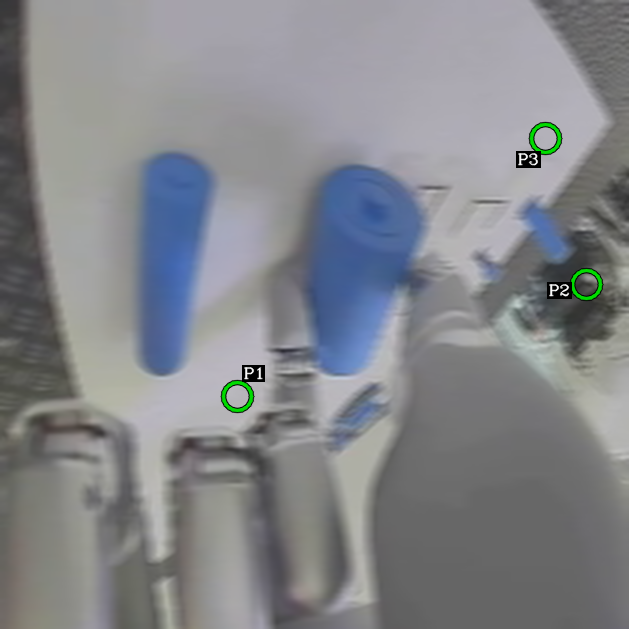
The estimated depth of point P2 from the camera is 1414 mm.
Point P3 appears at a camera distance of 194 mm.
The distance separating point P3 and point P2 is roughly 1643 mm.
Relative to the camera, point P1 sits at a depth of 186 mm.
